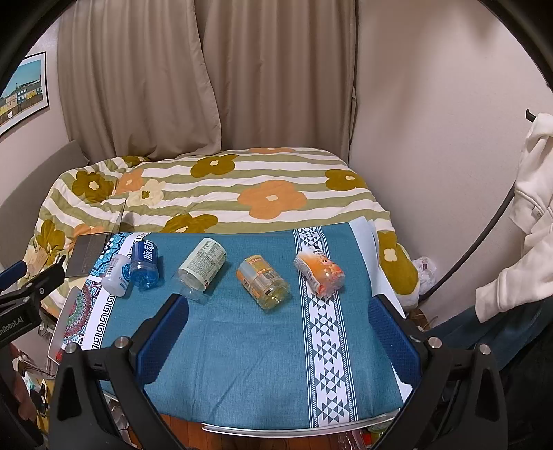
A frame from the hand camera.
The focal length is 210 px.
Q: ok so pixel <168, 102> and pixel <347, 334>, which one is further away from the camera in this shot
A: Between pixel <168, 102> and pixel <347, 334>, the greater distance from the camera belongs to pixel <168, 102>.
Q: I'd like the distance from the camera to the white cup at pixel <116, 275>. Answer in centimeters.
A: The white cup at pixel <116, 275> appears at a camera distance of 33.4 cm.
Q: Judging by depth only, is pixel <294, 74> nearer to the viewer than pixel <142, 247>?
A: nope
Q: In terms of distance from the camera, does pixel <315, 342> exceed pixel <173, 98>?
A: nope
